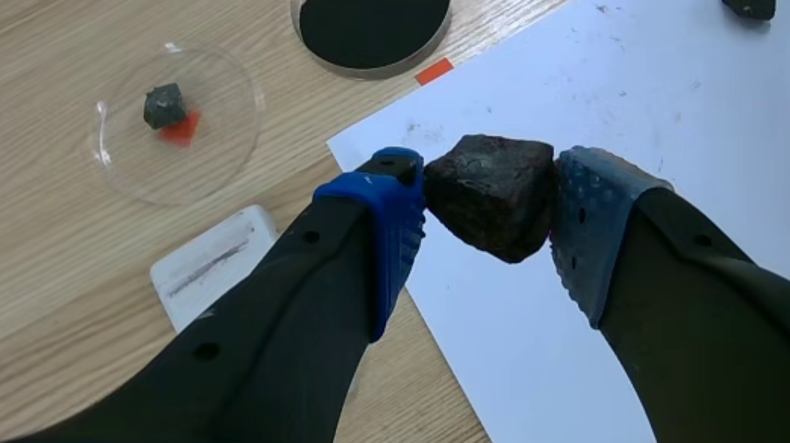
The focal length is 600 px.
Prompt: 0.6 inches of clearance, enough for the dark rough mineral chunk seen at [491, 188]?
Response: No

